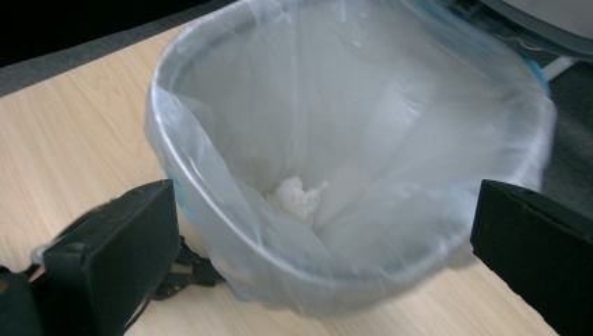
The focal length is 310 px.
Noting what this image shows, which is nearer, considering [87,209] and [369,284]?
[369,284]

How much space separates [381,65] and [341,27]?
0.04 meters

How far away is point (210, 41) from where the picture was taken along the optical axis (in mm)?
195

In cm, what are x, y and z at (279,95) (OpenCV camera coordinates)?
(-1.5, -6.2, 26.5)

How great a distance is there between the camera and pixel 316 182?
370 mm

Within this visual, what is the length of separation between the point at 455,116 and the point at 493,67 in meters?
0.04

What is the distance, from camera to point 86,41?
1.31m

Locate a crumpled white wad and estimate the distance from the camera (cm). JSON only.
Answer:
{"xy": [297, 196], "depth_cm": 37.4}

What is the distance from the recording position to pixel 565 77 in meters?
1.52

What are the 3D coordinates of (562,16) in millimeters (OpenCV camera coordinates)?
(136, -77, 154)

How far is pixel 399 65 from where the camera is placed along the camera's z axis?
24.5 centimetres

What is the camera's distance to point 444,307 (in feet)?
1.14

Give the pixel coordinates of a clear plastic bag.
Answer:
[364, 126]

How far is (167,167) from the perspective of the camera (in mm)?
153

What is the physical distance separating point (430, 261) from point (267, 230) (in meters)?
0.07

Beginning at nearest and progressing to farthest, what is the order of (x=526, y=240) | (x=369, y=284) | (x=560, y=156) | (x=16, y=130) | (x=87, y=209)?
1. (x=526, y=240)
2. (x=369, y=284)
3. (x=87, y=209)
4. (x=16, y=130)
5. (x=560, y=156)

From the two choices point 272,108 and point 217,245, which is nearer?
point 217,245

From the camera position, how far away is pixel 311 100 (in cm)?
28.3

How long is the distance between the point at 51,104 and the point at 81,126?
0.07m
